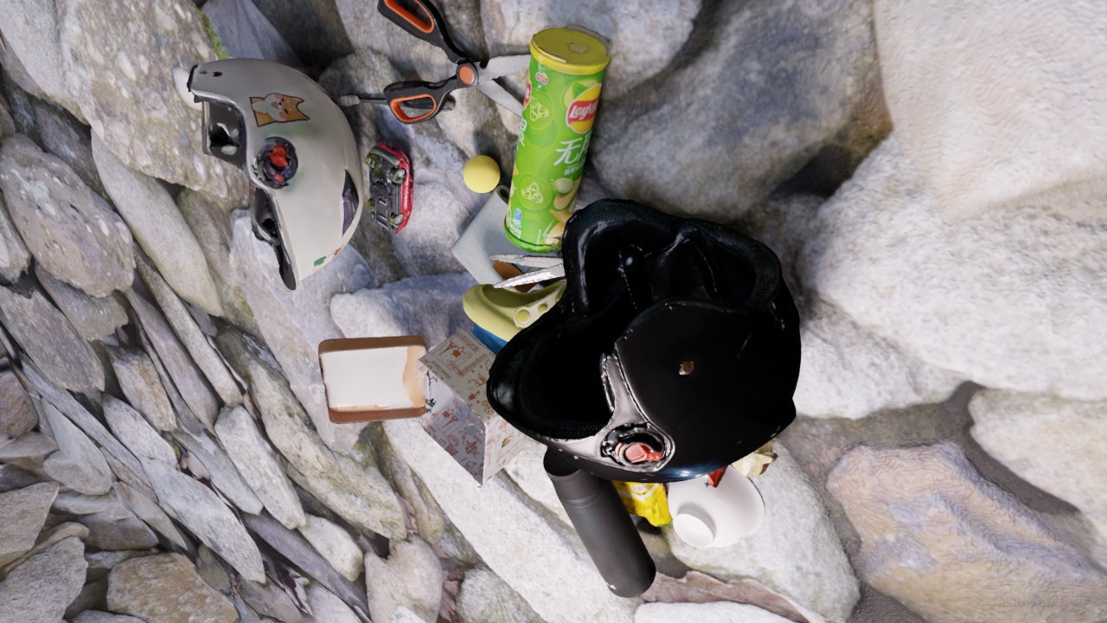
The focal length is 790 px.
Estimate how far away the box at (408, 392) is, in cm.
102.0
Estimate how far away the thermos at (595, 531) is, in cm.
96.1
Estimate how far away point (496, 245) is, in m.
0.892
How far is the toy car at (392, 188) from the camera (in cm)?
96.1
